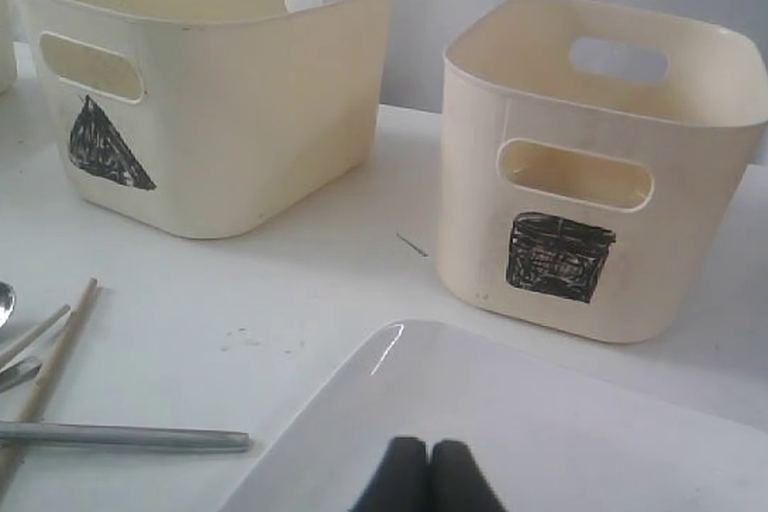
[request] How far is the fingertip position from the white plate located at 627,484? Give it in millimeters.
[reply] 241 millimeters
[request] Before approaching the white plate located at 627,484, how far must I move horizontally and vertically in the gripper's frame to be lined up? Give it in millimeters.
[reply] right by 98 millimeters, then down by 128 millimeters
